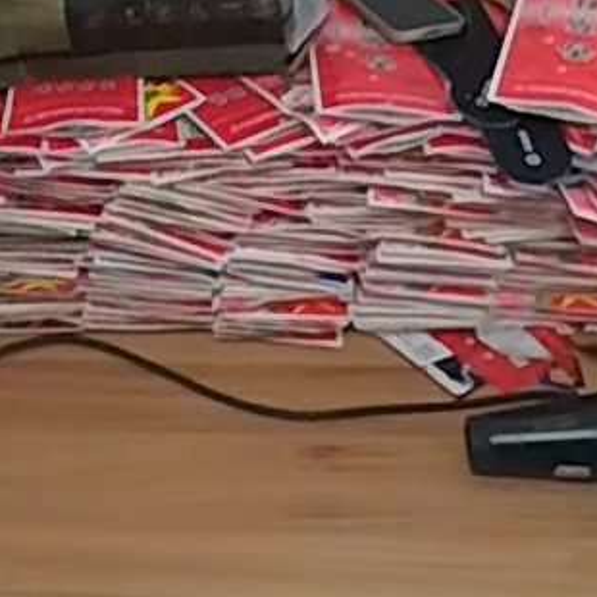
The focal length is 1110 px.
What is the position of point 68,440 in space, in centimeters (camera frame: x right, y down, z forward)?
(-19.4, 11.9, 93.5)

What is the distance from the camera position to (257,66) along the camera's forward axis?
974 millimetres

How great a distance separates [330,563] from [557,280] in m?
0.342

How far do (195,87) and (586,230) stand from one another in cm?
35.6

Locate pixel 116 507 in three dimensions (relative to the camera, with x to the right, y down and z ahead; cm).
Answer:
(-14.4, 16.5, 88.5)

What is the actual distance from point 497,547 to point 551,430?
102 mm

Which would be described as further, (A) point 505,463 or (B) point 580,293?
(B) point 580,293

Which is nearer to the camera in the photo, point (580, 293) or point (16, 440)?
point (16, 440)

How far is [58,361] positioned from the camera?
40.18 inches

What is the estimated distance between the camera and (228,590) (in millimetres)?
842

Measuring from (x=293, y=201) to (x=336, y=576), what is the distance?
12.18 inches

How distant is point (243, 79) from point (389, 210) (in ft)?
0.575

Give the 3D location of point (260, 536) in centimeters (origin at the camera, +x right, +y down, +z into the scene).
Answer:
(-3.0, 18.4, 88.2)

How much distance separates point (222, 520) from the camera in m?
0.887

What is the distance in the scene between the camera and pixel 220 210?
0.960 m

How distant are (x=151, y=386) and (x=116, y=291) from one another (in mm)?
93

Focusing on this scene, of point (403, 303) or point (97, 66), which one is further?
point (403, 303)

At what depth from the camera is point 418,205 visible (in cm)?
96.7

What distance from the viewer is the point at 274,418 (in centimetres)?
99.3

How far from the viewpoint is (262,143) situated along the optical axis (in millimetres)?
919

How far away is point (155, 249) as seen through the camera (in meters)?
0.997
